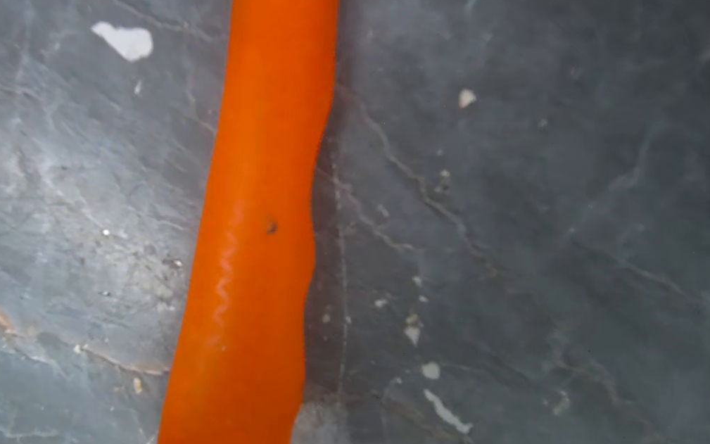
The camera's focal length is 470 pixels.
What depth does the camera see the surface at x=370, y=383 at? 4.2 inches.
What depth does the camera see the surface at x=145, y=403 at? 4.0 inches.
What depth does the camera see the surface at x=671, y=0 at? 3.7 inches.
What depth does the camera see the surface at x=16, y=411 at? 3.9 inches.
